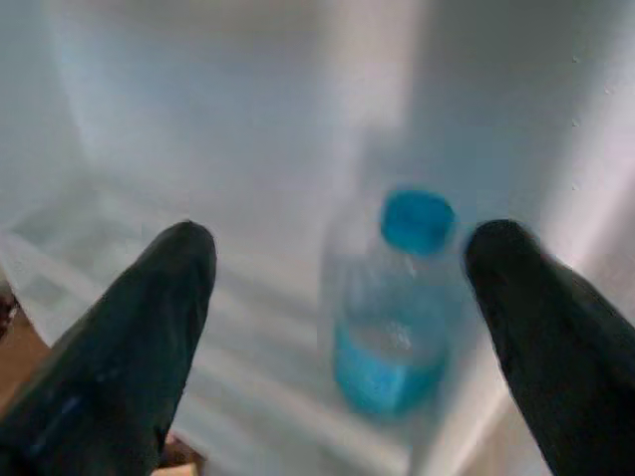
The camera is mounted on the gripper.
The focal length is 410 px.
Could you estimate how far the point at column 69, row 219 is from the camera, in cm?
33.4 centimetres
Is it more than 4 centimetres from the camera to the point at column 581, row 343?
yep
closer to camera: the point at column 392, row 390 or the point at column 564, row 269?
the point at column 564, row 269
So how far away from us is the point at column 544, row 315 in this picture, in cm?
7.1 centimetres
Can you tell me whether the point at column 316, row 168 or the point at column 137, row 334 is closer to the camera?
the point at column 137, row 334
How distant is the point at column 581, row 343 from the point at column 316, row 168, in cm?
17.9 centimetres
